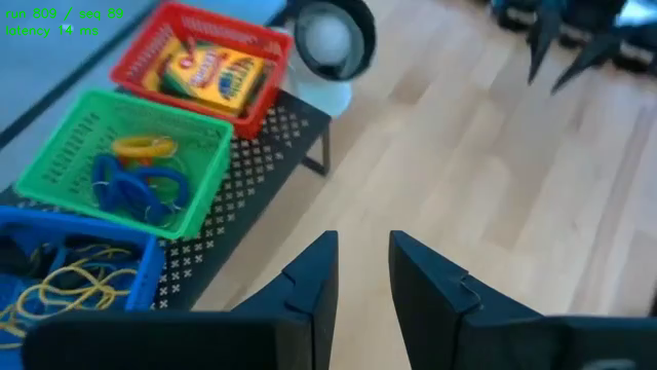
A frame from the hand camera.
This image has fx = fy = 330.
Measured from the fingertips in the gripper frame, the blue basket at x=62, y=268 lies 255 mm to the left, 115 mm down and 157 mm forward.
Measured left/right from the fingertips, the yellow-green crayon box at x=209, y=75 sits 141 mm to the left.
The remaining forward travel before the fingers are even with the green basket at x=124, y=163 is 219 mm.
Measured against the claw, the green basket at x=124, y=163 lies left.
